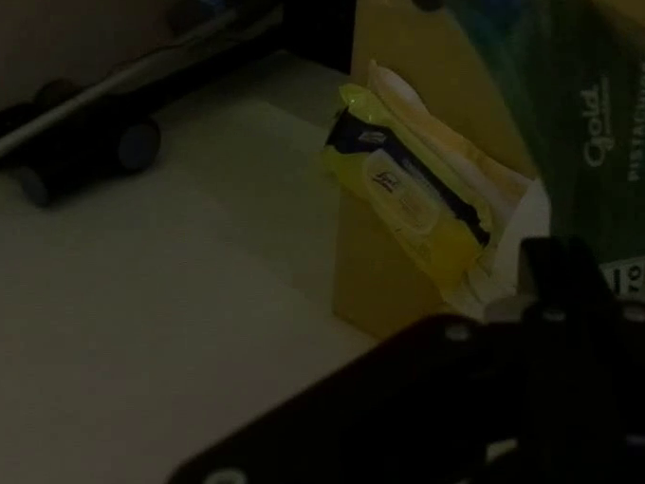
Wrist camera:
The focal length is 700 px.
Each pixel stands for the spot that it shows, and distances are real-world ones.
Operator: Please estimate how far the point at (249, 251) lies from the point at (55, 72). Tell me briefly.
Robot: About 18.2 inches, straight-line.
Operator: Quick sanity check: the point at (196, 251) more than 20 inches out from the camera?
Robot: yes
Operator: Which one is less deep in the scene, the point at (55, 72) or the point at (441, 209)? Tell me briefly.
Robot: The point at (441, 209), it seems.
